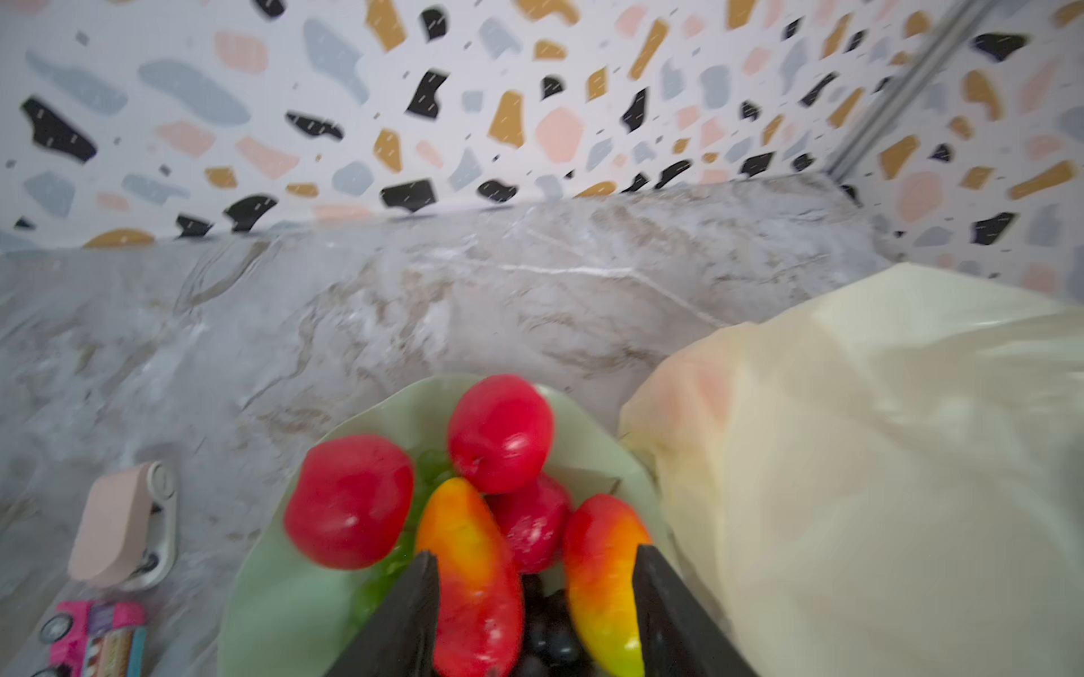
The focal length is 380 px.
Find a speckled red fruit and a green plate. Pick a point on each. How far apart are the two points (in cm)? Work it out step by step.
Speckled red fruit: at (502, 417), depth ≈ 19.9 cm
Green plate: at (288, 610), depth ≈ 18.6 cm
Gap across the image ≈ 13.5 cm
Depth gap = 19.9 - 18.6 = 1.3 cm
Straight-line distance = √(gap across the image² + depth gap²) = √(13.5² + 1.3²) = 13.6 cm
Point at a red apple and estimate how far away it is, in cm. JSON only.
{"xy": [532, 511], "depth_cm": 21.7}
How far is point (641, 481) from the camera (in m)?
0.237
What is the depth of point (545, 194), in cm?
46.9
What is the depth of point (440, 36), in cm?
30.8
